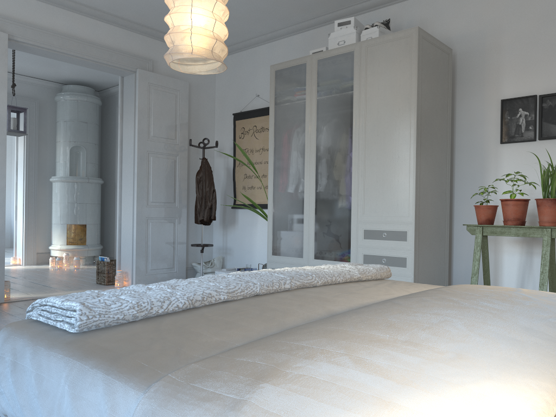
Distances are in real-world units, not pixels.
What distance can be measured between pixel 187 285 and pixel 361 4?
12.8 ft

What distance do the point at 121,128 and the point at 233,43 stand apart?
5.35 ft

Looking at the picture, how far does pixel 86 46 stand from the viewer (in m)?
4.73

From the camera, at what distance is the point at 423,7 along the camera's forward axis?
4186 mm

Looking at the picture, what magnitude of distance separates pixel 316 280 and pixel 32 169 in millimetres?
6789

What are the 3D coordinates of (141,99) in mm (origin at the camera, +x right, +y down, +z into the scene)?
(-1457, -1262, 5138)

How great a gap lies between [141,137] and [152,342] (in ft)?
14.5

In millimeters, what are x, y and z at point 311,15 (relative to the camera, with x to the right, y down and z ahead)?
(334, -2017, 4811)

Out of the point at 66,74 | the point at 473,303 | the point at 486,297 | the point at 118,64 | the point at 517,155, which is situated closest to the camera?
the point at 473,303

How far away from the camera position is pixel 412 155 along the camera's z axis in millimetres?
3443

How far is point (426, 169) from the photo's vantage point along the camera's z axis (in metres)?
3.57

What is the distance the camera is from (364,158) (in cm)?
371

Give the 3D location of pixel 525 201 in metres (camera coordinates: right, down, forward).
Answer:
(1.63, -0.10, 3.17)

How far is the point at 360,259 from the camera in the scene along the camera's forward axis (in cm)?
372

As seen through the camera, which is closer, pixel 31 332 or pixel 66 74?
pixel 31 332

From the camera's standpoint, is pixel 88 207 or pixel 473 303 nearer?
pixel 473 303

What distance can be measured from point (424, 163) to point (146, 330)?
2866mm

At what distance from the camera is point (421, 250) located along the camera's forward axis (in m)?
3.53

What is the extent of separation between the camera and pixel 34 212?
23.9 feet

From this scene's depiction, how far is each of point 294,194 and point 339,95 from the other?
5.00 feet

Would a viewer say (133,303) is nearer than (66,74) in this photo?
Yes

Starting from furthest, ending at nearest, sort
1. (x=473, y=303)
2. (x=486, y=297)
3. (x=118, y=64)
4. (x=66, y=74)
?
(x=66, y=74), (x=118, y=64), (x=486, y=297), (x=473, y=303)

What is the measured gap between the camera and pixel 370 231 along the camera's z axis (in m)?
3.67
